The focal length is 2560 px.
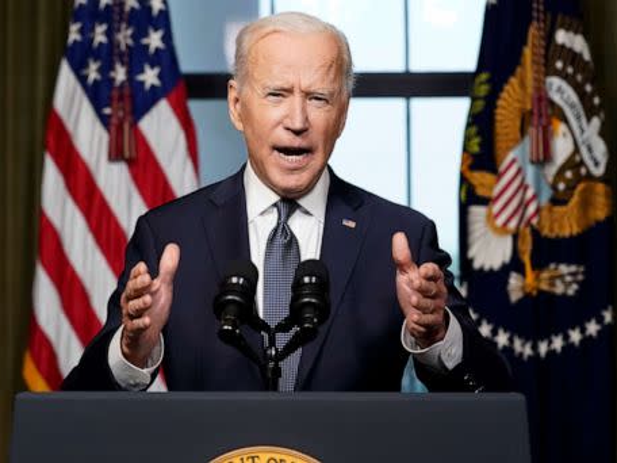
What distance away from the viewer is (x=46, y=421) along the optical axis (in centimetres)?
374

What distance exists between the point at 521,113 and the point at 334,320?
5892 mm

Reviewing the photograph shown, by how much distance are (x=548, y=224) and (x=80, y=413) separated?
23.5 ft

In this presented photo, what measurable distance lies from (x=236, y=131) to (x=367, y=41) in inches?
29.5

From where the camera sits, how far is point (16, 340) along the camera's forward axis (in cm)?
1107

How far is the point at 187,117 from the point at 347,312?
5830 millimetres

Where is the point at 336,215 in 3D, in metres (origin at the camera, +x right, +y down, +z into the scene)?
(0.06, -0.03, 5.31)

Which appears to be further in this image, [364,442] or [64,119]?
[64,119]

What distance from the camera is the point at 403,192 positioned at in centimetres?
1202

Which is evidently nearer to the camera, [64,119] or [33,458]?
[33,458]

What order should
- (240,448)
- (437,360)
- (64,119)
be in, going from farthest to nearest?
(64,119)
(437,360)
(240,448)

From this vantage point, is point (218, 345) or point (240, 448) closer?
point (240, 448)

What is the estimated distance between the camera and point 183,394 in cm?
373

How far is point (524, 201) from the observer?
10.7 meters

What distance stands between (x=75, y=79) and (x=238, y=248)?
18.2 feet

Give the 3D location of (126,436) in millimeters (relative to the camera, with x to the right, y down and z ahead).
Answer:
(-263, 296, 3697)

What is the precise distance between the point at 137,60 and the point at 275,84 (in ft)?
18.8

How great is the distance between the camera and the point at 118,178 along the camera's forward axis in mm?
10693

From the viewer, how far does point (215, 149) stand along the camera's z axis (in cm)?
1187

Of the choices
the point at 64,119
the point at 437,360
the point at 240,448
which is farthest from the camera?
the point at 64,119

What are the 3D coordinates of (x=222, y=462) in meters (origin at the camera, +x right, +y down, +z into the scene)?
(-0.12, 0.33, 3.64)

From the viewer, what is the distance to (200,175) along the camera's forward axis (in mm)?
11749

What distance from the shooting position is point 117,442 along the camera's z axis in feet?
12.1
